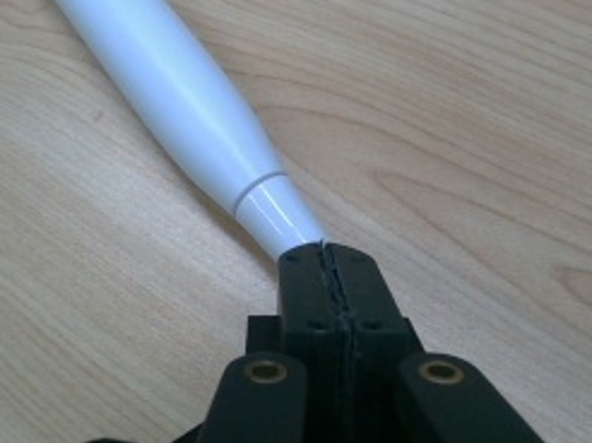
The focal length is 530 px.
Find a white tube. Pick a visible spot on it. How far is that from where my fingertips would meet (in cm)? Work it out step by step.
Where the fingertips would meet: pixel (319, 282), depth ≈ 11.2 cm
White tube: pixel (188, 102), depth ≈ 13.0 cm
Ahead = object depth − fingertip depth = 13.0 − 11.2 = 1.8 cm
Right of the fingertips ≈ -3.1 cm
Down from the fingertips ≈ -4.4 cm
Total distance = √(ahead² + right² + down²) = √(1.8² + (-3.1)² + (-4.4)²) = 5.7 cm
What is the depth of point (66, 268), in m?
0.136
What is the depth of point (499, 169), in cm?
13.5
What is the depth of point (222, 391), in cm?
6.7
